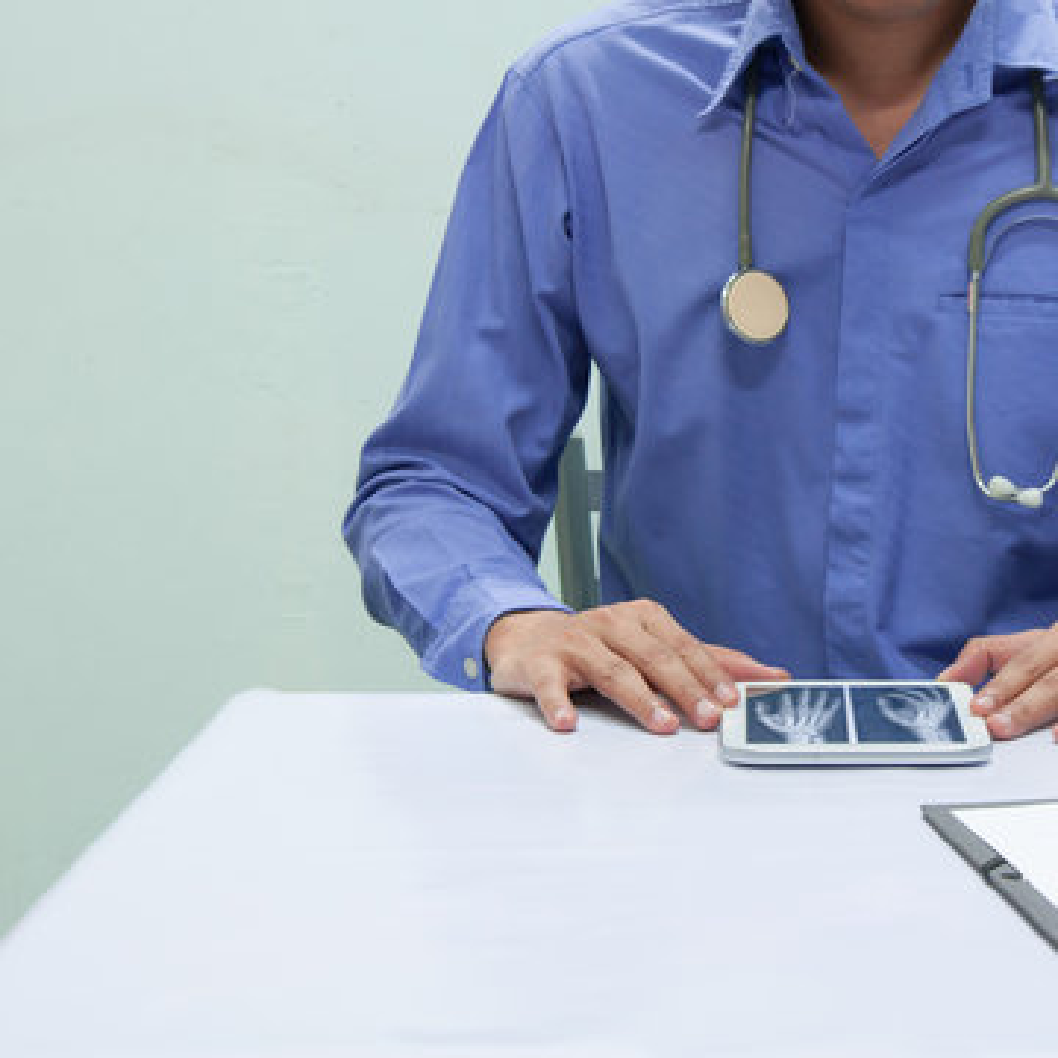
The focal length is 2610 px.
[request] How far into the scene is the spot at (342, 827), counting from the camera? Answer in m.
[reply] Looks like 1.39 metres.
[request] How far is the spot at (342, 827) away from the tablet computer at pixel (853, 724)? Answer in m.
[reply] 0.31 metres
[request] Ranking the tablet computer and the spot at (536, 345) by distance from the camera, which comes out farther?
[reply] Probably the spot at (536, 345).
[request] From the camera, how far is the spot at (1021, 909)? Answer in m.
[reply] That's 1.29 metres.
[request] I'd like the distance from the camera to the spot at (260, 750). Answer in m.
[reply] About 1.49 metres.
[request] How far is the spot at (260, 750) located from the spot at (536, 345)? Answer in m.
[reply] Close to 0.59 metres.
